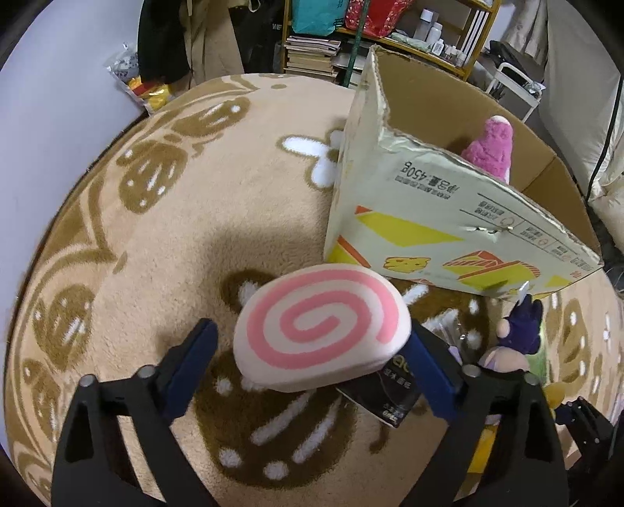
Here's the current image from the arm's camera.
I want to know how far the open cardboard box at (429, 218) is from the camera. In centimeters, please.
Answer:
I'd say 9.9 cm.
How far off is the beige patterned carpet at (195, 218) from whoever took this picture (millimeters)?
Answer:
The beige patterned carpet at (195, 218) sits about 178 mm away.
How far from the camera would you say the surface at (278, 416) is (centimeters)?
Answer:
It's roughly 12.7 cm from the lens.
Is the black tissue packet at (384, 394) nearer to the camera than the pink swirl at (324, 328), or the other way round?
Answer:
It looks like the pink swirl is nearer.
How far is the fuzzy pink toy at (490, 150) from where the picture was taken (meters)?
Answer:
I'd estimate 0.139 m.
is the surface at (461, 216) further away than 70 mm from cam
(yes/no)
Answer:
Yes
